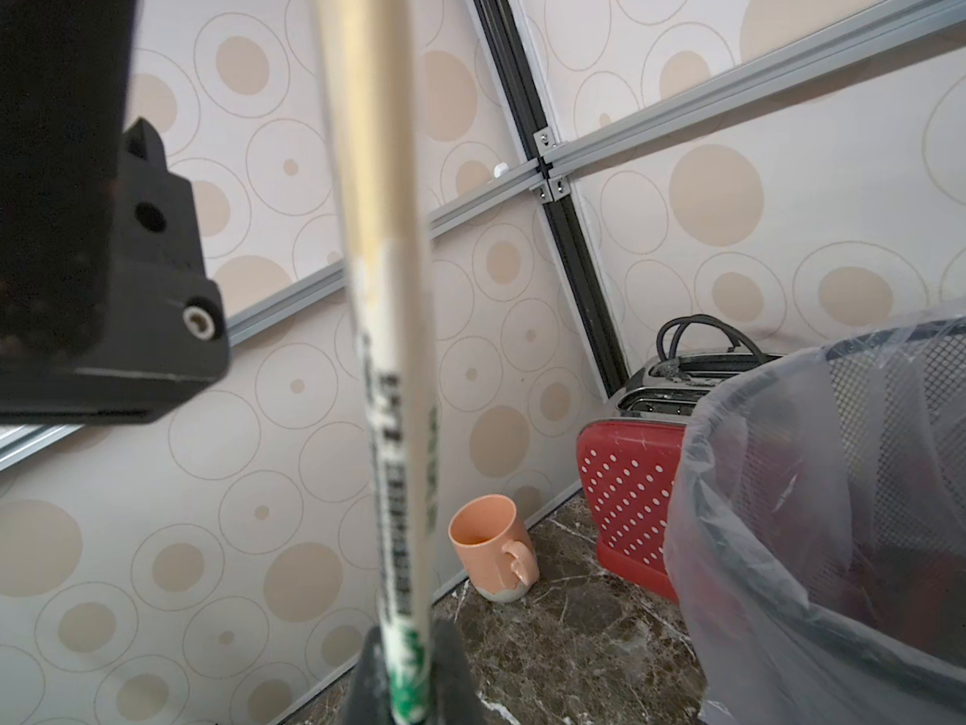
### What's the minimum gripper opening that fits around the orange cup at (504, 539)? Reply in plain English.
Around 0.084 meters across.

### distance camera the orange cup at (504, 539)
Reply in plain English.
Its depth is about 0.568 meters.

